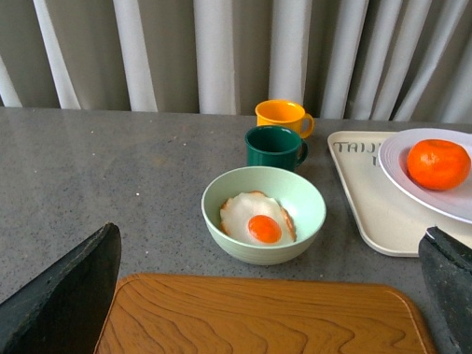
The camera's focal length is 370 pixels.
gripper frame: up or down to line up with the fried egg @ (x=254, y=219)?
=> In the gripper's frame, pointing straight at the fried egg @ (x=254, y=219) requires the gripper to move down.
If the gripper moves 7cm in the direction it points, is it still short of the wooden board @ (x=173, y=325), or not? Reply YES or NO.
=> YES
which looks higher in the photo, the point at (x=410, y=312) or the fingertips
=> In the photo, the fingertips appear higher than the point at (x=410, y=312).
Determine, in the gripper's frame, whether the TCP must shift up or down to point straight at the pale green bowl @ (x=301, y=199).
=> You'd move down.
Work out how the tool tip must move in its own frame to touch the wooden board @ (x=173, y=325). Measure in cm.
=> Move the gripper 6.1cm to the left, 21.6cm down and 12.9cm forward.
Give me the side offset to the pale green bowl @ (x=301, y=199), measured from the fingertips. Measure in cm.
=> From here, 7.1cm to the right.
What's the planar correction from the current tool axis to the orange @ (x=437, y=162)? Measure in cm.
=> The sideways and vertical offset from the gripper's axis to the orange @ (x=437, y=162) is 25.3cm to the right and 17.1cm down.
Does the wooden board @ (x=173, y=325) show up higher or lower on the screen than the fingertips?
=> The wooden board @ (x=173, y=325) is lower in the image.
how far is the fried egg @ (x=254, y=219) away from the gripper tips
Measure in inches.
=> My estimate: 12.5in.
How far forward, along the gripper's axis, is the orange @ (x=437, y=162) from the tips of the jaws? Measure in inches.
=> 12.9in from the fingertips.
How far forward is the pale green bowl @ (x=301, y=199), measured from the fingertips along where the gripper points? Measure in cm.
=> It's 27.2cm.
